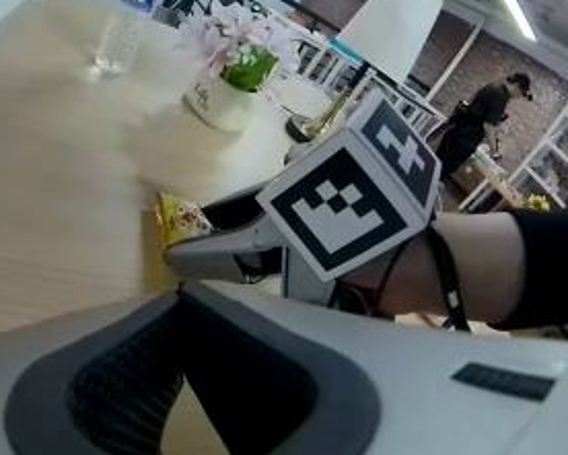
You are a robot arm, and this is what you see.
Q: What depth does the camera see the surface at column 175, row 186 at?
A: 35.1 centimetres
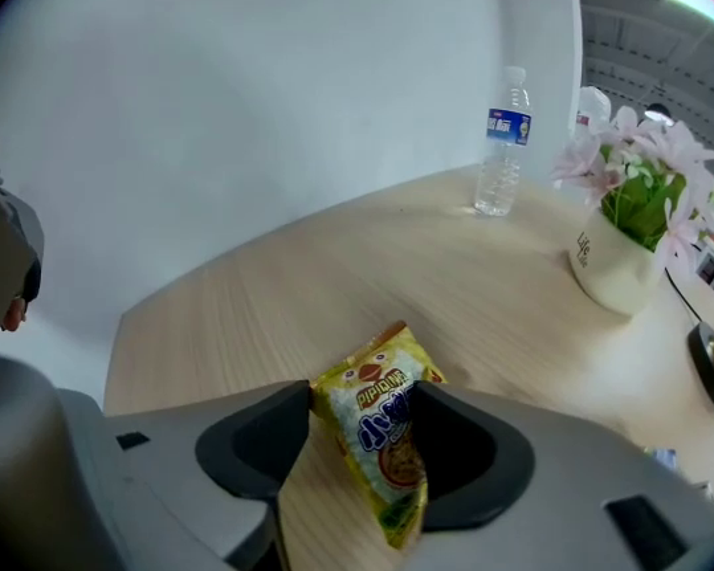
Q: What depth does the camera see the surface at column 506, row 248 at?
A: 21.8 centimetres
